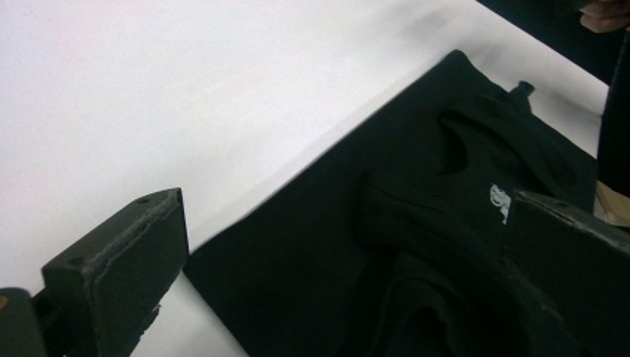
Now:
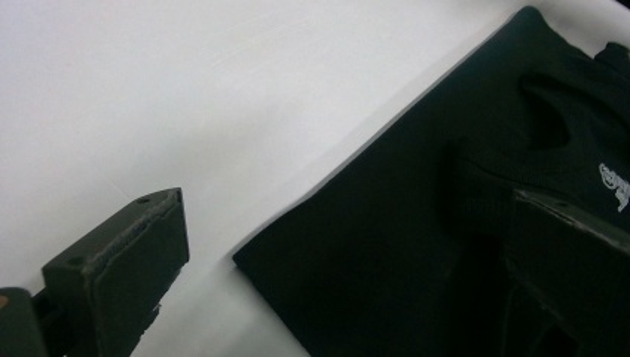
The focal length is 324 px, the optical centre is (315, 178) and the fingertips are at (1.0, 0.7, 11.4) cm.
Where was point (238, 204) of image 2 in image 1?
[191, 222]
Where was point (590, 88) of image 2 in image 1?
[490, 123]
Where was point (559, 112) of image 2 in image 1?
[464, 143]
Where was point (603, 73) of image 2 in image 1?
[504, 111]
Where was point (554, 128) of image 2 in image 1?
[462, 156]
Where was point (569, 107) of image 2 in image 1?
[473, 140]
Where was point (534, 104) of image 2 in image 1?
[449, 135]
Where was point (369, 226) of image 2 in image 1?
[294, 240]
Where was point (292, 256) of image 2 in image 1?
[230, 267]
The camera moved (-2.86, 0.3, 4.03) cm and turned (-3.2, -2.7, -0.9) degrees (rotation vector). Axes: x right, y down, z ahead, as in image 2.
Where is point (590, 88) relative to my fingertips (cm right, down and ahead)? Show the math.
In image 1: (490, 123)
Lens distortion: small
Without the rotation = (490, 123) rotated by (3.2, 2.7, 0.9) degrees = (513, 105)
Shift in x = 513 − 590 = -77 px
Pixels from centre = 513 − 315 = 198 px
Depth = (focal length × move right − pixels from centre × move ahead) ÷ shift = (324 × (-2.86) − 198 × 4.03) ÷ (-77) = (-926.64 − 797.94) ÷ (-77) = -1724.58 ÷ (-77) = 22.4 cm
Right of the camera ≈ 19.3 cm
Down from the camera ≈ -6.3 cm
From the fingertips = (right, down, depth) − fingertips = (19.3, -6.3, 22.4) − (1.0, 0.7, 11.4) = (18.3, -7.0, 11.0) cm
Between the fingers? no
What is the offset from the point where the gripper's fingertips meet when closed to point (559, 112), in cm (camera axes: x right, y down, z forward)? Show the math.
In image 1: (464, 143)
Lens distortion: small
Without the rotation = (464, 143) rotated by (3.2, 2.7, 0.9) degrees = (485, 126)
Shift in x = 485 − 559 = -74 px
Pixels from centre = 485 − 315 = 170 px
Depth = (focal length × move right − pixels from centre × move ahead) ÷ shift = (324 × (-2.86) − 170 × 4.03) ÷ (-74) = (-926.64 − 685.1) ÷ (-74) = -1611.74 ÷ (-74) = 21.8 cm
Right of the camera ≈ 16.7 cm
Down from the camera ≈ -4.5 cm
From the fingertips = (right, down, depth) − fingertips = (16.7, -4.5, 21.8) − (1.0, 0.7, 11.4) = (15.7, -5.2, 10.4) cm
Between the fingers? no
